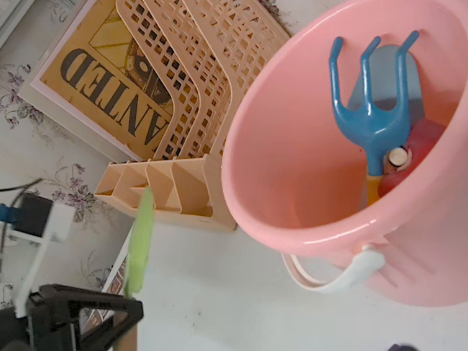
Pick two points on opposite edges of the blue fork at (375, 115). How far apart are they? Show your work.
True size: about 6.3 cm
Edges: (334, 112), (410, 118)
Size in the image = sqrt((410 - 334)^2 + (118 - 112)^2) = 76 px
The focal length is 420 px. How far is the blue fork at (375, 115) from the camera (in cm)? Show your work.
Depth = focal length * true size / size in the image = 420 * 6.3 / 76 = 34.8 cm
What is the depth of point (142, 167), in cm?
73.0
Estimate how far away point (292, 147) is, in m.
0.41
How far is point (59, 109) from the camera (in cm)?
67.5
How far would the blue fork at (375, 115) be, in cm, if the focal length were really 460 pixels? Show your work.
Depth = focal length * true size / size in the image = 460 * 6.3 / 76 = 38.1 cm
